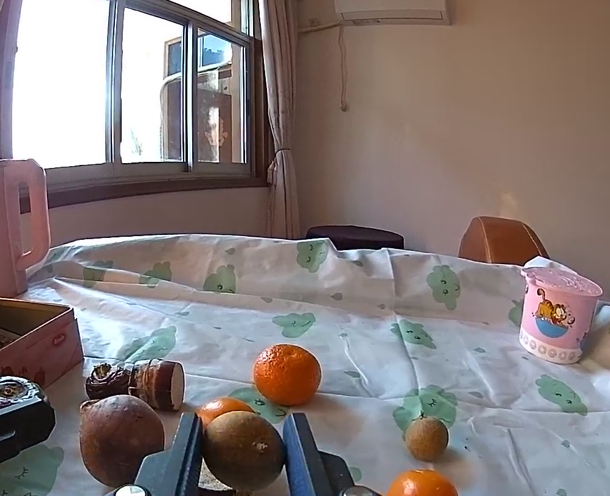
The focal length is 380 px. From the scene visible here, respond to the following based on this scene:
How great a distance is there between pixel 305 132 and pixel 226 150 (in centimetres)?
69.7

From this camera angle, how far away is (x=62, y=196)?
119.8 cm

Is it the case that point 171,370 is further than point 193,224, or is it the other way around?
point 193,224

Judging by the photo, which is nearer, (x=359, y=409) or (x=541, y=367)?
(x=359, y=409)

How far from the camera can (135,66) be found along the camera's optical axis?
1561 mm

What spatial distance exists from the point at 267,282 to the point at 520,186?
2.29 meters

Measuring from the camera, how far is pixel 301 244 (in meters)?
0.51

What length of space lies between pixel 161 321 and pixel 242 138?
217.5 centimetres

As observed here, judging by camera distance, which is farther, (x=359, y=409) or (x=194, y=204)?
(x=194, y=204)

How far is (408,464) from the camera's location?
18.3cm

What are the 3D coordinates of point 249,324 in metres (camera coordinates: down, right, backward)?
(0.078, -0.056, -0.372)

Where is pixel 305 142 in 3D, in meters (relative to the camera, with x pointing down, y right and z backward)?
(-0.782, 0.020, -2.686)

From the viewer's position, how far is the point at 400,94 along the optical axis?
2.39 m

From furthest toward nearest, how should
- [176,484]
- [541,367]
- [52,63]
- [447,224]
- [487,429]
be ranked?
1. [447,224]
2. [52,63]
3. [541,367]
4. [487,429]
5. [176,484]

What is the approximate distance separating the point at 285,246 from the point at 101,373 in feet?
1.05

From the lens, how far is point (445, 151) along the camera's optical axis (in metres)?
2.33

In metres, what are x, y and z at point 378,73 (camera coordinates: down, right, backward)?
(-1.243, 0.553, -2.419)

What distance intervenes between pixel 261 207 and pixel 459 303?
2.12 metres

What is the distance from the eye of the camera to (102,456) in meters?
0.13

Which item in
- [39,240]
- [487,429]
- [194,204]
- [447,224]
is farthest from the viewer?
[447,224]

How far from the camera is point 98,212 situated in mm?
1359

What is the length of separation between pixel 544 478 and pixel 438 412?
0.301 ft

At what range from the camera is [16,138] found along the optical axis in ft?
3.43
